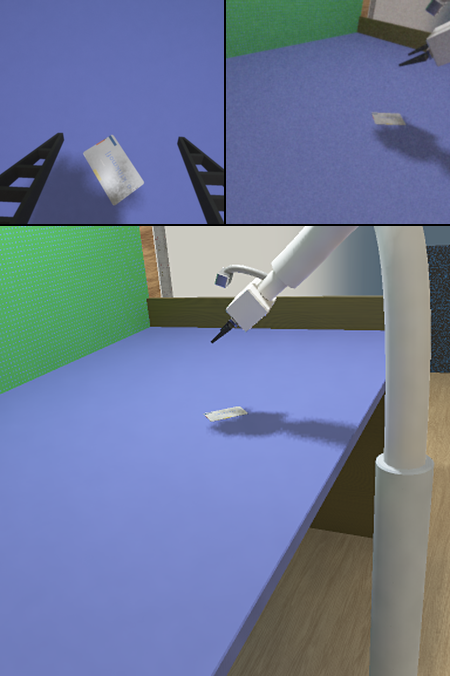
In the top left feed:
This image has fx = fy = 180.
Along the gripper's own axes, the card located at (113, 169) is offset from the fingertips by 1.0 cm to the left, 13.7 cm down and 10.3 cm forward.
